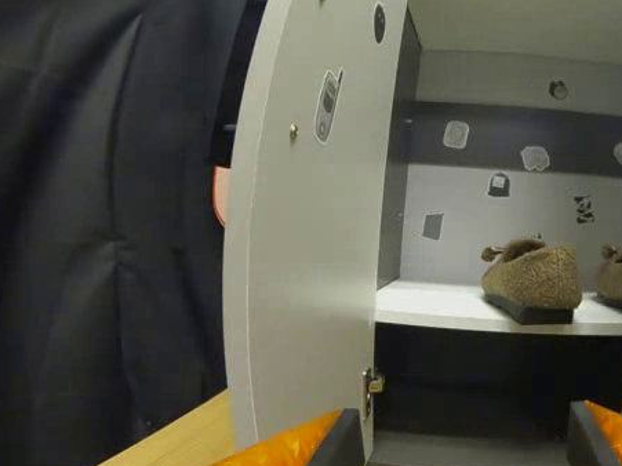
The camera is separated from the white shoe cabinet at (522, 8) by 48.1 centimeters.
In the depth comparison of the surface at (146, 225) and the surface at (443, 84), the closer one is the surface at (443, 84).
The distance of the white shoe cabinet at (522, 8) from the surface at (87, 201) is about 94.8 centimeters.
